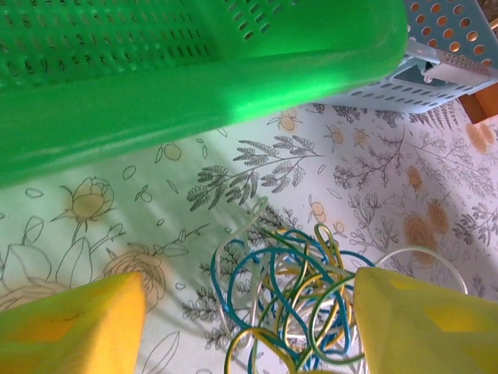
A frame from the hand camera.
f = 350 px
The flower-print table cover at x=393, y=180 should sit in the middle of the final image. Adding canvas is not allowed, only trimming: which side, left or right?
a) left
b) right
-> a
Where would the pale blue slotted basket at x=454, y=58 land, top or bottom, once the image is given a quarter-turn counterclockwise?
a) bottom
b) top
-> b
